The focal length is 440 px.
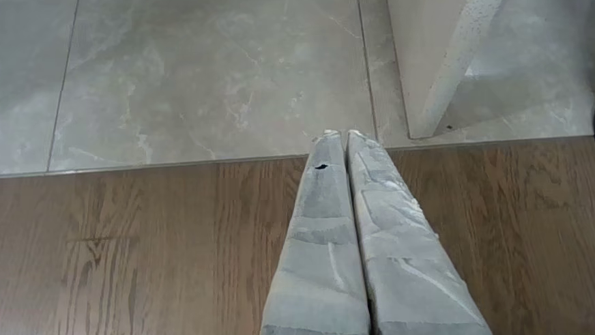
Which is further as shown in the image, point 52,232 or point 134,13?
point 134,13

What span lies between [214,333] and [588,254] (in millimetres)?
617

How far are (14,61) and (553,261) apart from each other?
1.08 meters

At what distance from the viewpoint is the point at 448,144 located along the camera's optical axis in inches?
31.49

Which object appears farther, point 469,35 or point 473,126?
point 473,126

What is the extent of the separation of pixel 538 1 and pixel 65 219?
1.01m

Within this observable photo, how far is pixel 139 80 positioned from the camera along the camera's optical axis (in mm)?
877

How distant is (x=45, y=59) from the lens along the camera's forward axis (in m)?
0.91

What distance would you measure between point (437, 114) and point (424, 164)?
0.349ft

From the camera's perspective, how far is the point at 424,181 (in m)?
0.78

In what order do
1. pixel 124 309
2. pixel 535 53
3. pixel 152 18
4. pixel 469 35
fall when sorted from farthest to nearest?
pixel 152 18, pixel 535 53, pixel 124 309, pixel 469 35

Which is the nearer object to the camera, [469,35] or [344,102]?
[469,35]

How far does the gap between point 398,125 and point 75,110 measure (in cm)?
61.4

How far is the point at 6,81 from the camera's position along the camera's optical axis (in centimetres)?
88.8

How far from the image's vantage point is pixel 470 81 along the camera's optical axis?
847 mm

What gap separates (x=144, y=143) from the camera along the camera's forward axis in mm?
822

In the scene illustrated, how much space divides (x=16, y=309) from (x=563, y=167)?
0.95 metres

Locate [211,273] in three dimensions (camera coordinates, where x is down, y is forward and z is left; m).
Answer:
(0.173, 0.724, 0.139)

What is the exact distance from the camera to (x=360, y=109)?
836 mm

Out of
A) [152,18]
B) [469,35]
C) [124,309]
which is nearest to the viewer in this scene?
[469,35]

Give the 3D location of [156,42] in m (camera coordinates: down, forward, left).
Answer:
(-0.256, 0.914, 0.289)

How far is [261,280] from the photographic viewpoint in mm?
720

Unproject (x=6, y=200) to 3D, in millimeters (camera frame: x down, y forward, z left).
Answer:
(59, 788, 515)
